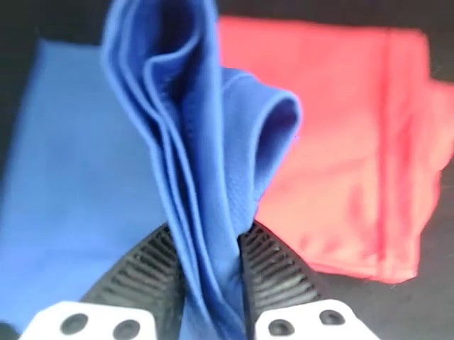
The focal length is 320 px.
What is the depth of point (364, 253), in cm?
20.9
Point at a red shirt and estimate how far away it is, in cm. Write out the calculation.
Position in the image: (347, 156)
Edges: (323, 271), (340, 27)
Size in the image = sqrt((340 - 323)^2 + (271 - 27)^2) = 245 px
Actual size ≈ 16.1 cm
Depth = focal length * actual size / size in the image = 320 * 16.1 / 245 = 21.0 cm
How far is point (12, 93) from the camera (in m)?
0.211
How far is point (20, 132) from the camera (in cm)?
21.0
